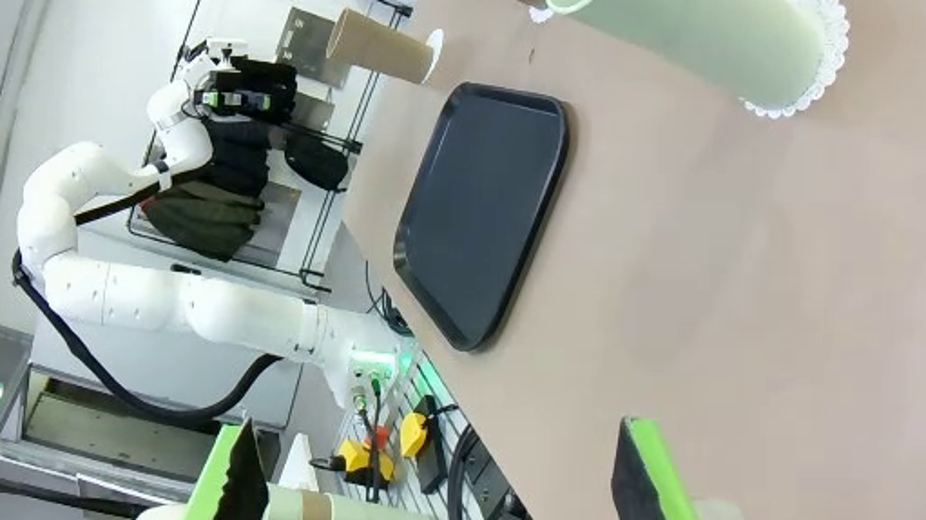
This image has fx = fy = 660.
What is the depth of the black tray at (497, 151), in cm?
71.4
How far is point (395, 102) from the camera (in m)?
1.14
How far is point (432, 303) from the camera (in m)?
0.75
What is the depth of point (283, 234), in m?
4.55
